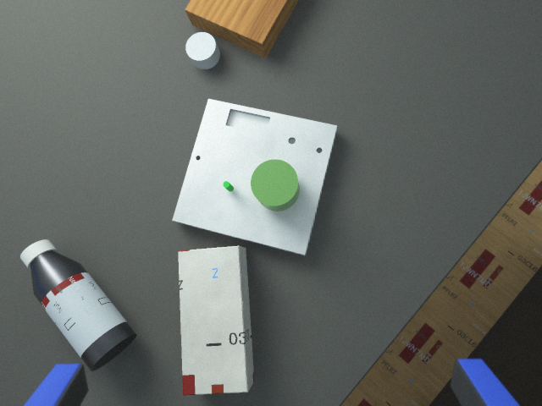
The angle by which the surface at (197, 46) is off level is 0°.
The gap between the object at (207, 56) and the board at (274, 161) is 4.2 centimetres.
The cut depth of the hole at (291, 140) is 0.5 centimetres.
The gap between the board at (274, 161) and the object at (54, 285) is 9.6 centimetres.
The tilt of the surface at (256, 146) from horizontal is 0°.
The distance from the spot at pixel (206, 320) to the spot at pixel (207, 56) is 26.6 centimetres.
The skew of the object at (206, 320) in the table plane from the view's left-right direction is 86°.
